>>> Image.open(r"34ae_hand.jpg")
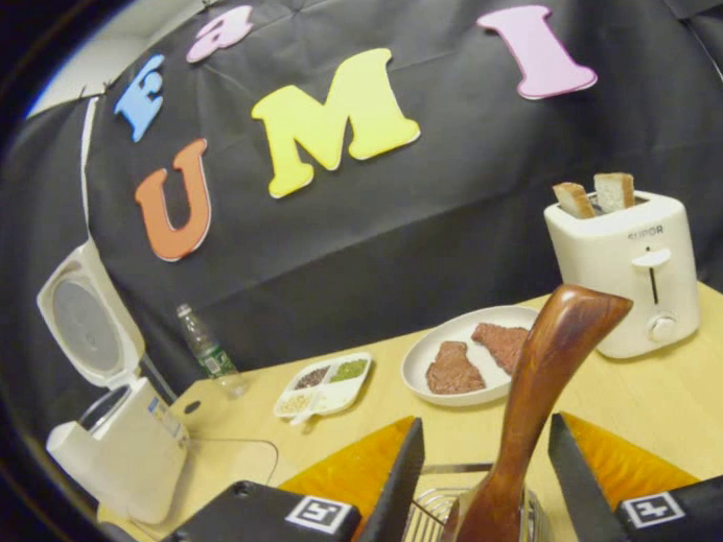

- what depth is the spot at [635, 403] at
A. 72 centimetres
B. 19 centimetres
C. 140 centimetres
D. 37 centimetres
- B
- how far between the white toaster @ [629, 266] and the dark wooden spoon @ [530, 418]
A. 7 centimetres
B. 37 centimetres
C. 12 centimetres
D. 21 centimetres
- D
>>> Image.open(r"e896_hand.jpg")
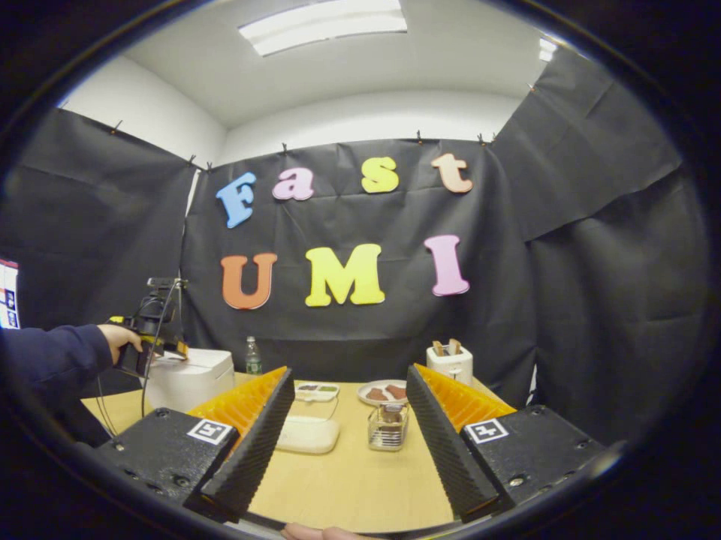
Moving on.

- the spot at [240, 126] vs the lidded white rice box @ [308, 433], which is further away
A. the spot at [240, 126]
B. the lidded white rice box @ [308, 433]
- A
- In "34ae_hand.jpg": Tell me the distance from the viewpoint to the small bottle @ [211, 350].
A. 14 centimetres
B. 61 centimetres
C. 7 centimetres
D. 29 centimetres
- B
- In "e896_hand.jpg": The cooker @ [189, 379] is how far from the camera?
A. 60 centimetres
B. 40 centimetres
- B
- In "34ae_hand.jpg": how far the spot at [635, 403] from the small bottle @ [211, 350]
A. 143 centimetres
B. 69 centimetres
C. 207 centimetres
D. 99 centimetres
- B
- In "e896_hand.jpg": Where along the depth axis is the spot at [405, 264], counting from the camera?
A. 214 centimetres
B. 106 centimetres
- B
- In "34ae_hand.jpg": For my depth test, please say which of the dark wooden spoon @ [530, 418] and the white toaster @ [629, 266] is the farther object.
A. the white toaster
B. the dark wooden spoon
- A
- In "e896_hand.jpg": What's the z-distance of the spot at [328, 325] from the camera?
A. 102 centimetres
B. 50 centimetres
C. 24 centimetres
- A
